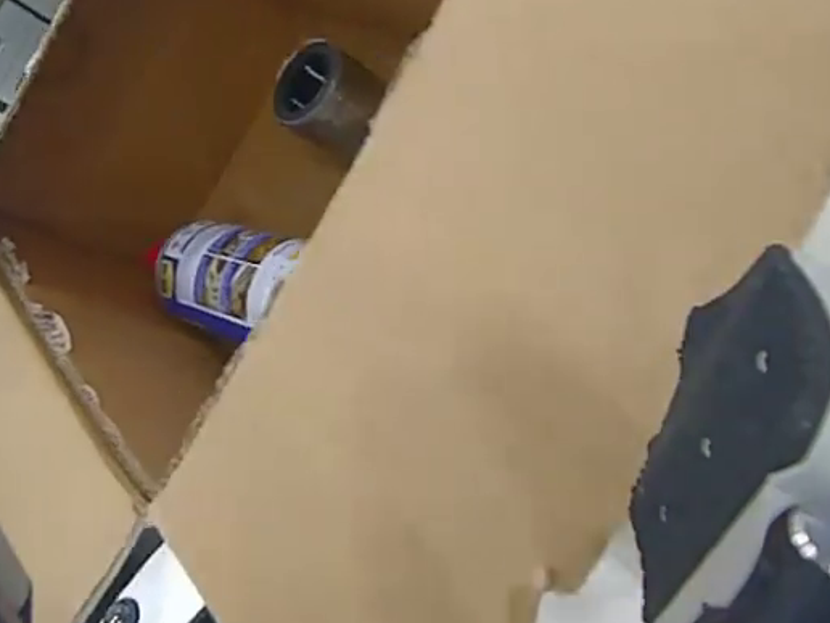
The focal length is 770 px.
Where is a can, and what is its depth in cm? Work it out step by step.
Position in the image: (234, 276)
Edge pixels: (190, 323), (243, 226)
Span in the image = √((243 − 190)² + (323 − 226)²) = 111 px
Real span ≈ 6.4 cm
Depth = focal length × real span / span in the image = 770 × 6.4 / 111 = 44.4 cm
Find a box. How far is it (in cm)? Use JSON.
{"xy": [123, 61], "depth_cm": 49.4}
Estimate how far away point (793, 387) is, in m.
0.076
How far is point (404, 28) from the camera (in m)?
0.465
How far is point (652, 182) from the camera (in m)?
0.164
